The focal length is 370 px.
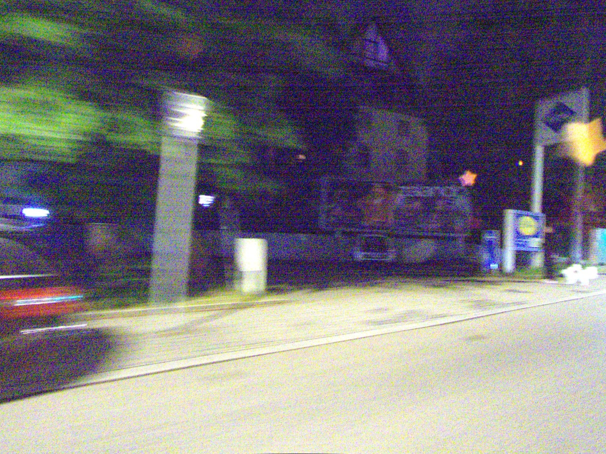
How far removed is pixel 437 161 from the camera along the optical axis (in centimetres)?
6055

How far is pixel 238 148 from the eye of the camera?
5997 mm

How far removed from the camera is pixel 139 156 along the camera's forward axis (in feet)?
21.9

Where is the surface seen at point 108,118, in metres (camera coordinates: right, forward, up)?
(-2.76, 5.31, 1.49)

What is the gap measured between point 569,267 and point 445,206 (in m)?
7.31

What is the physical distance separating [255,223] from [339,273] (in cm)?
878

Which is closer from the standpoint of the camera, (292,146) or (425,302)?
(292,146)

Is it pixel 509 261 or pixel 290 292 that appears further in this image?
pixel 509 261

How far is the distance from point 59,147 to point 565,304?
9.37 m

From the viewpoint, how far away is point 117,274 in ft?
22.7

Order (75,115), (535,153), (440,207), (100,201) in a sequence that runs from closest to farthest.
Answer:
(75,115)
(100,201)
(535,153)
(440,207)

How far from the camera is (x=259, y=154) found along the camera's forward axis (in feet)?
58.4

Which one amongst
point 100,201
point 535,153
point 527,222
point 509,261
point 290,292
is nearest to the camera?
point 100,201

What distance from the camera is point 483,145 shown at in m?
16.5

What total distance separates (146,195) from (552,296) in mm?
9099

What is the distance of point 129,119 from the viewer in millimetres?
5432

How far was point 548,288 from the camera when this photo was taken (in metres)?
9.48

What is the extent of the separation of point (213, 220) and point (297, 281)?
37.4 feet

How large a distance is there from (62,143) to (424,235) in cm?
1927

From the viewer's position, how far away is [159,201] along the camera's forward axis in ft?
23.0

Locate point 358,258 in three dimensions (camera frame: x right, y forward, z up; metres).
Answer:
(2.39, 16.15, -1.32)

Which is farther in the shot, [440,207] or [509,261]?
[440,207]

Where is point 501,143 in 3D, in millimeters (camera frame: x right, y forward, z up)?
(8372, 15798, 3369)
